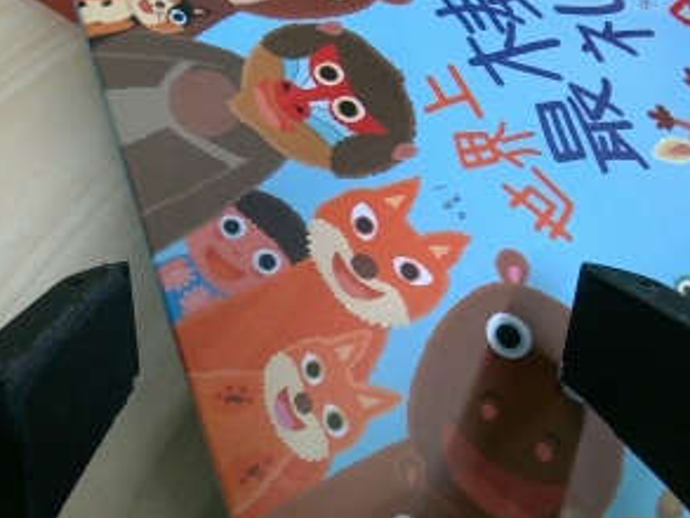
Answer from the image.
Operator: Judging by depth only, is pixel (x=476, y=123) nearer to the viewer than pixel (x=286, y=326)?
Robot: No.
Operator: Pixel (x=286, y=38) — depth?
Robot: 123 mm from the camera.
Operator: Pixel (x=95, y=502) is how far from the camera?
Robot: Roughly 108 mm from the viewpoint.
Operator: how far away is pixel (x=286, y=326) from pixel (x=370, y=158)
Robot: 48 mm
